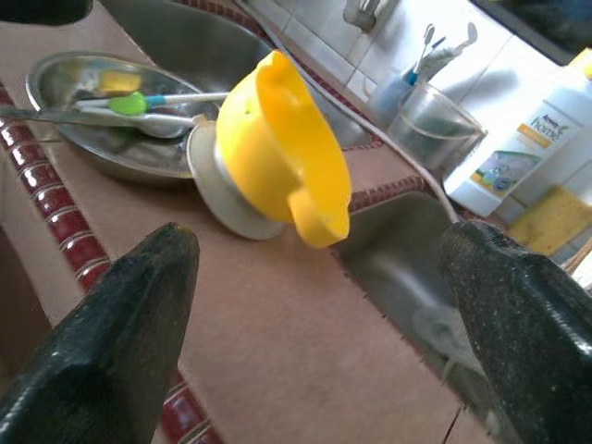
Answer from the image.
How far are the surface at (x=346, y=49) and the surface at (x=128, y=104) from each other? Tell me briefly.

Approximately 0.502 m.

Less than 0.1 m from the camera: is that where the surface at (x=39, y=212) is?

No

How far is the surface at (x=128, y=104) from where the picture was taken? Answer in a sentence.

The camera is 0.268 m from the surface at (x=128, y=104).

The surface at (x=525, y=28) from the surface at (x=289, y=371), distance? Tell me briefly.

Estimated: 0.528 m.

